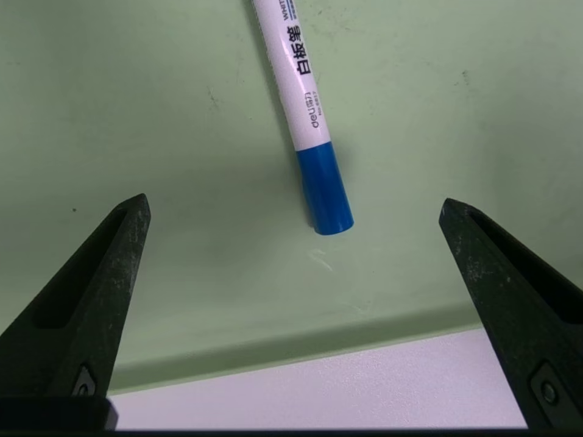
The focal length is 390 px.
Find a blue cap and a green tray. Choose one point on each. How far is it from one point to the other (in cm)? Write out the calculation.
Blue cap: pixel (323, 190), depth: about 16.6 cm
Green tray: pixel (57, 120), depth: about 16.9 cm
Offset across the image: about 11.8 cm
Depth offset = 16.9 - 16.6 = 0.3 cm
Distance = sqrt(offset across the image^2 + depth offset^2) = sqrt(11.8^2 + 0.3^2) = 11.8 cm
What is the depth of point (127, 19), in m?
0.16
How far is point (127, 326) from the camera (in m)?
0.19
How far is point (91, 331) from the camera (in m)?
0.08
